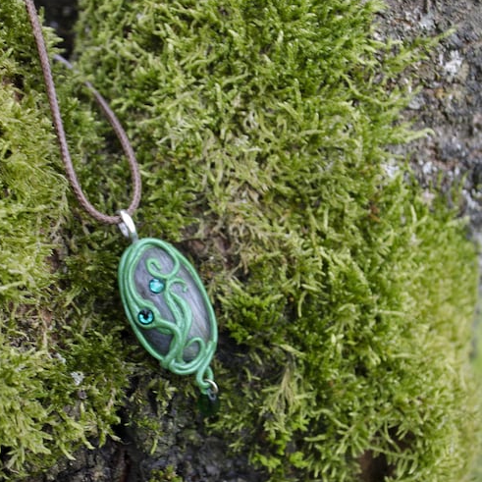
the pendant at pixel (169, 309) width (real) (millimetres): 21
the pendant at pixel (169, 309) major axis length (millimetres): 57
sensor-to-pendant at pixel (169, 309) distance (millimetres): 234
